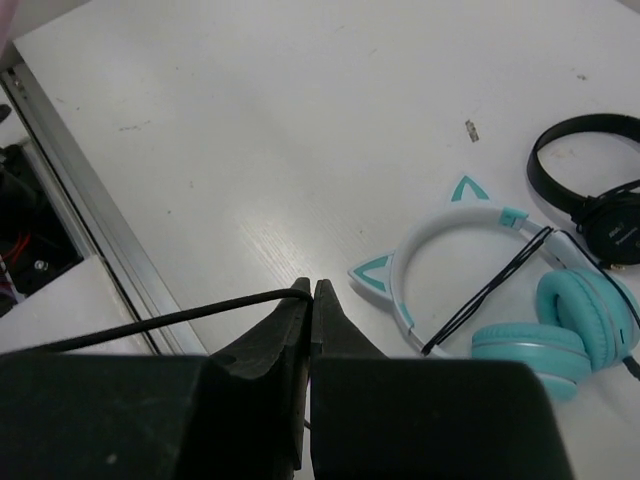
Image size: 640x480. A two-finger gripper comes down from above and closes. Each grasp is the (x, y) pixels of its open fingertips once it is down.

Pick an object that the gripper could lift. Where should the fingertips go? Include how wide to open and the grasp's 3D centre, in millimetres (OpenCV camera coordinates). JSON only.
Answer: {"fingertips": [[185, 303], [193, 359]], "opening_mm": 28, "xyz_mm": [-69, 47, 194]}

